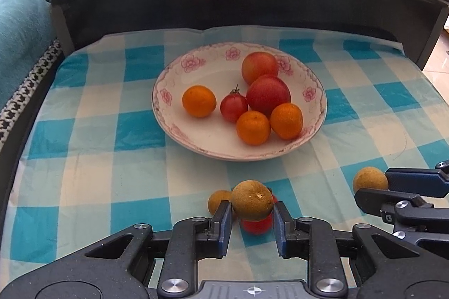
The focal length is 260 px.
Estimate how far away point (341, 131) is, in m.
0.288
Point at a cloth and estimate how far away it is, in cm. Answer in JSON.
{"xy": [79, 162], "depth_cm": 22.9}
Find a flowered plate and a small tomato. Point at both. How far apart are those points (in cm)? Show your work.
Flowered plate: pixel (170, 106), depth ≈ 26.8 cm
Small tomato: pixel (233, 107), depth ≈ 26.4 cm
Offset across the image ≈ 6.8 cm
Depth offset = 26.8 - 26.4 = 0.4 cm
Total distance = sqrt(offset across the image^2 + depth offset^2) = sqrt(6.8^2 + 0.4^2) = 6.8 cm
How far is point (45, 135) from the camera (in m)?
0.237
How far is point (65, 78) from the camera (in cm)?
28.8
